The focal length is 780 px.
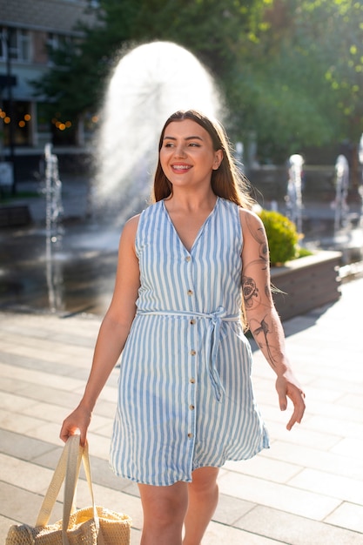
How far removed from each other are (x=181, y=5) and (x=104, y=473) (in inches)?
966

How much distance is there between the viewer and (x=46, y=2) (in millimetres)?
42656

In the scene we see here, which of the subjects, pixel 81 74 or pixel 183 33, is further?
pixel 81 74

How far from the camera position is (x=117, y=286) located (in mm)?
2969

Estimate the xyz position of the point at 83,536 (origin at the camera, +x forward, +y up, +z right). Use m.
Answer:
(2.58, -0.87, -0.32)

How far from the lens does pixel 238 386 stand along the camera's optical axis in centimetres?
290

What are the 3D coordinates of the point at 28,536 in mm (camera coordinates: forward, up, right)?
(2545, -860, -499)

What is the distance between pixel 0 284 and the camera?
11.7m

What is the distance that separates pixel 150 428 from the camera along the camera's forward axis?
9.05ft

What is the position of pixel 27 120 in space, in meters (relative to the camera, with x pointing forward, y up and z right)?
(42.38, 8.23, -8.35)

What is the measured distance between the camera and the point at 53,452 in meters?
4.92

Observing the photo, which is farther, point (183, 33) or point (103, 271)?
point (183, 33)

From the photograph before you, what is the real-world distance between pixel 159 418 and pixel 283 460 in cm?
217

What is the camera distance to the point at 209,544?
368 centimetres

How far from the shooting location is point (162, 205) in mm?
2996

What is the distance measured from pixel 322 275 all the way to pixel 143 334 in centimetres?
686

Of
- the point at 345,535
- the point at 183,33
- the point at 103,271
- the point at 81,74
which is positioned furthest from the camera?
the point at 81,74

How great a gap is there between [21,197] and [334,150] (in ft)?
66.3

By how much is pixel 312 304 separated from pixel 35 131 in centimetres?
3557

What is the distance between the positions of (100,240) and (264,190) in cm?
1319

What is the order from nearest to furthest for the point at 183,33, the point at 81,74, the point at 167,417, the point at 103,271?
the point at 167,417 < the point at 103,271 < the point at 183,33 < the point at 81,74

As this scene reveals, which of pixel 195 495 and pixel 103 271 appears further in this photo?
pixel 103 271

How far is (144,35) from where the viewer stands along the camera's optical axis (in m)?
26.8
